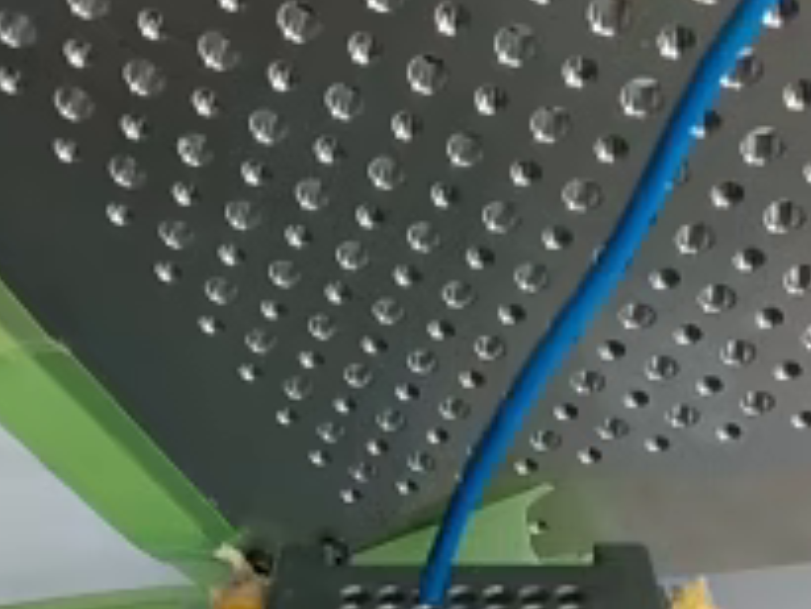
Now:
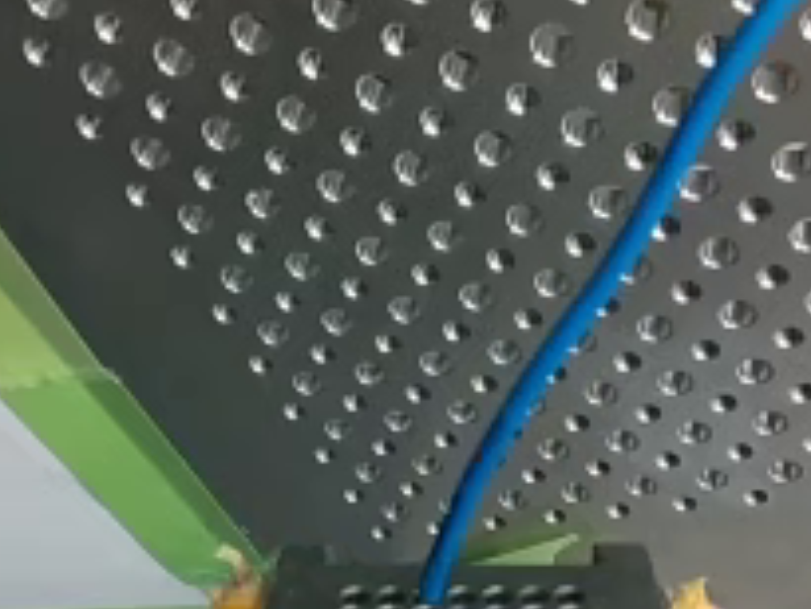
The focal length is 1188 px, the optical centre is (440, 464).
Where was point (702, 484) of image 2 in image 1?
[672, 422]
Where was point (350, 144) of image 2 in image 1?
[277, 80]
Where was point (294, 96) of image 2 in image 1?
[214, 32]
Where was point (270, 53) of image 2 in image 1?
out of view
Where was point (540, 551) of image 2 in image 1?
[512, 505]
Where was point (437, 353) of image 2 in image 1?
[390, 301]
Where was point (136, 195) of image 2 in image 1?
[64, 151]
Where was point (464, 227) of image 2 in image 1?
[404, 162]
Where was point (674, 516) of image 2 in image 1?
[648, 457]
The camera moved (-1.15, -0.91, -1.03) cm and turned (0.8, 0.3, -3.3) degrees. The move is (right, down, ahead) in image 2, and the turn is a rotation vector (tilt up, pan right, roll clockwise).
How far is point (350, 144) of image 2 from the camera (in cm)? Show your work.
Same point in image 1: (277, 80)
Lens distortion: small
Without the rotation = (277, 80) rotated by (-0.8, -0.3, 3.3) degrees = (293, 89)
Disparity in x = 293 − 350 = -57 px
Pixels from centre = 293 − 440 = -147 px
Depth = (focal length × move right − pixels from centre × move ahead) / disparity = (1188 × (-1.15) − (-147) × (-1.03)) / (-57) = (-1366.2 − 151.41) / (-57) = -1517.61 / (-57) = 26.6 cm
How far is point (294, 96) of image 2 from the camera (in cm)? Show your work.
Same point in image 1: (214, 32)
Lens distortion: small
Without the rotation = (214, 32) rotated by (-0.8, -0.3, 3.3) degrees = (233, 38)
Disparity in x = 233 − 294 = -61 px
Pixels from centre = 233 − 440 = -207 px
Depth = (focal length × move right − pixels from centre × move ahead) / disparity = (1188 × (-1.15) − (-207) × (-1.03)) / (-61) = (-1366.2 − 213.21) / (-61) = -1579.41 / (-61) = 25.9 cm
